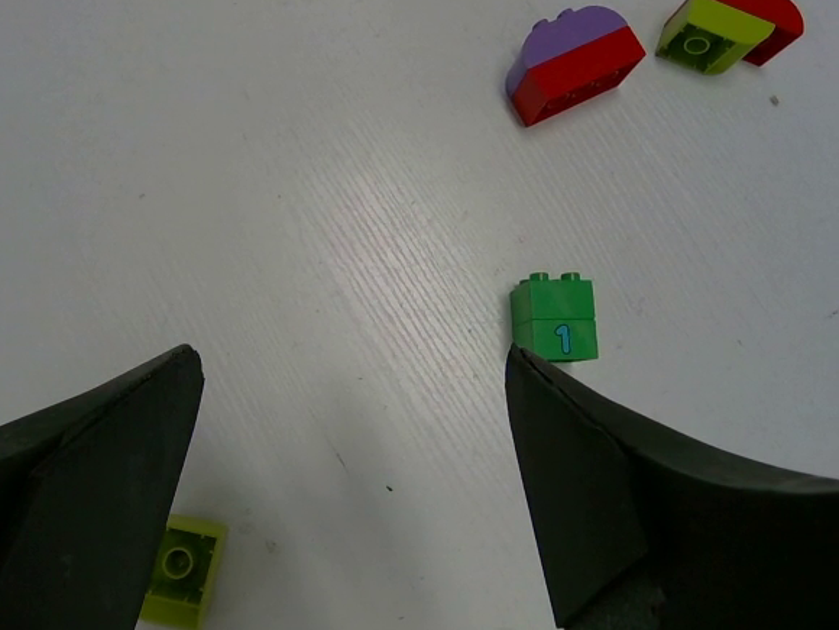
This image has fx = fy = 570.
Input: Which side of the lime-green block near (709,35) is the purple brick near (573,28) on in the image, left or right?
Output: left
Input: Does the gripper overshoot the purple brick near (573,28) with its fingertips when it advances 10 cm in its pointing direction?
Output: nope
